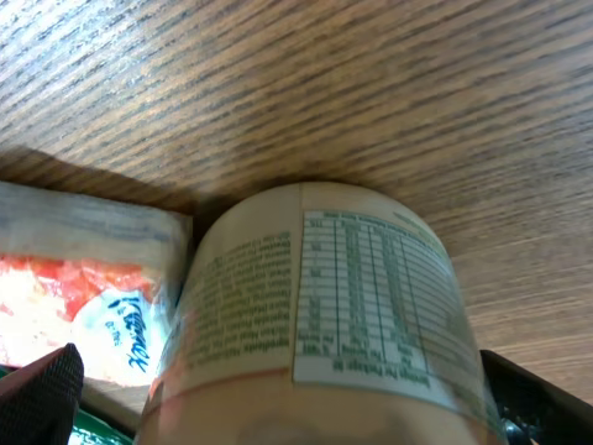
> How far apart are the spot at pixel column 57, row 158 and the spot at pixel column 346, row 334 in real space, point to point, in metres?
My estimate is 0.079 metres.
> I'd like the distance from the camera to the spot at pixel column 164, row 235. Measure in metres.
About 0.095 metres.
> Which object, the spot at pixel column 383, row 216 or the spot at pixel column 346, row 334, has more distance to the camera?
The farther one is the spot at pixel column 383, row 216.
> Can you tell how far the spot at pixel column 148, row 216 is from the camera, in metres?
Depth: 0.097 metres.
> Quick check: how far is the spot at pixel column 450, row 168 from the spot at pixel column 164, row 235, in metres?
Estimated: 0.067 metres.
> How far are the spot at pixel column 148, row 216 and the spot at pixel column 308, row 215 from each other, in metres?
Roughly 0.042 metres.
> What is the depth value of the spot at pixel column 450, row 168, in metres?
The depth is 0.090 metres.
